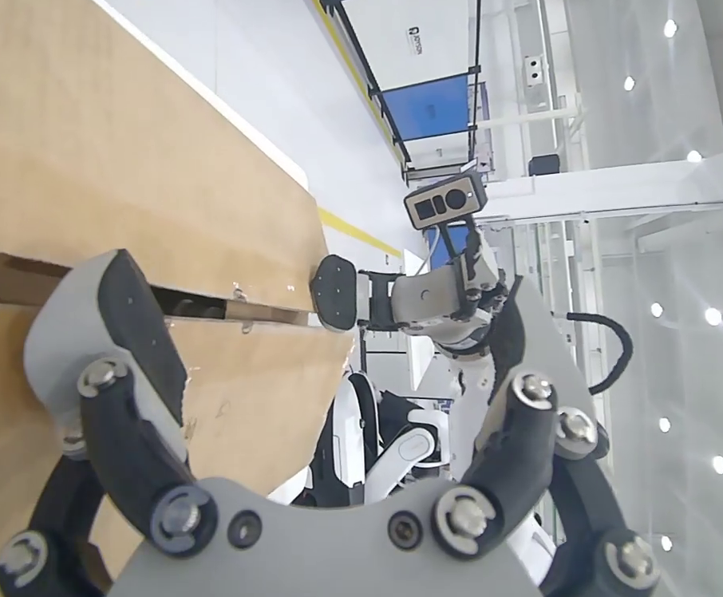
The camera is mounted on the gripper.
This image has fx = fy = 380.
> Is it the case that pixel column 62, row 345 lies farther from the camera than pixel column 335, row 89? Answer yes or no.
no
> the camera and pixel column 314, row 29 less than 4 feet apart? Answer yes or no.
no
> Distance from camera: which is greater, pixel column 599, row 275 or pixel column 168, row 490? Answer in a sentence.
Pixel column 599, row 275 is further away.
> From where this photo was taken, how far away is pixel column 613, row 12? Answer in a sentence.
It's about 17.2 feet away.
